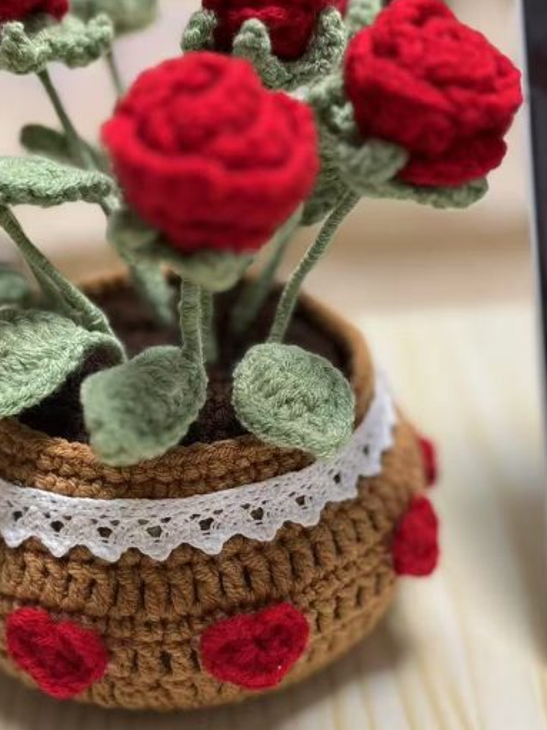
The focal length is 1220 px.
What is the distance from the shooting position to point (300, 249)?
96 cm

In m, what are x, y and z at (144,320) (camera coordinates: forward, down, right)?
(0.46, -0.02, -0.05)

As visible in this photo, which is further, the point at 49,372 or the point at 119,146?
the point at 49,372

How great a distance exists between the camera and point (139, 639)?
37 cm

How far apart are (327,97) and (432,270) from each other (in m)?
0.93

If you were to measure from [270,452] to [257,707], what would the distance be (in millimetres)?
108

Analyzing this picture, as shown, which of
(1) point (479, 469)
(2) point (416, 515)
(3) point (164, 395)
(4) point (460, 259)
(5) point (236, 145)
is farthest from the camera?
(4) point (460, 259)

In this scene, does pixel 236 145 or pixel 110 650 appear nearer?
pixel 236 145

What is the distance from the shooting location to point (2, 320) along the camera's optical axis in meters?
0.37

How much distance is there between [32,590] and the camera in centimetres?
37

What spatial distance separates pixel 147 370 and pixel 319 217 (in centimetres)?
9

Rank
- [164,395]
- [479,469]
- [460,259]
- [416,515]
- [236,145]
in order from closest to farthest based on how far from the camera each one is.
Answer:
[236,145] < [164,395] < [416,515] < [479,469] < [460,259]

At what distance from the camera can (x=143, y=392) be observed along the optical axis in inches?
12.9

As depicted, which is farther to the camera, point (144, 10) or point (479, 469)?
point (479, 469)

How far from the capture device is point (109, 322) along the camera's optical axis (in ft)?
1.44

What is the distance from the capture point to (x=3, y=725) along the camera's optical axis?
1.36 ft

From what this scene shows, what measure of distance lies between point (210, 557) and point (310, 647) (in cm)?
5

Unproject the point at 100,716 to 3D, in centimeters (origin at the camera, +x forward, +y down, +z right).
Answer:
(42, 12, -6)

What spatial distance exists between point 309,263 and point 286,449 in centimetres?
6

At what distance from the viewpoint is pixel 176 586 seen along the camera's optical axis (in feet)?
1.18

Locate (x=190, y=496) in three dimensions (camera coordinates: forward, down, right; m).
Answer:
(0.35, 0.04, -0.02)

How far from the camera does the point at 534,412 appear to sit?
597 mm

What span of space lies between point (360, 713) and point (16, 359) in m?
0.17
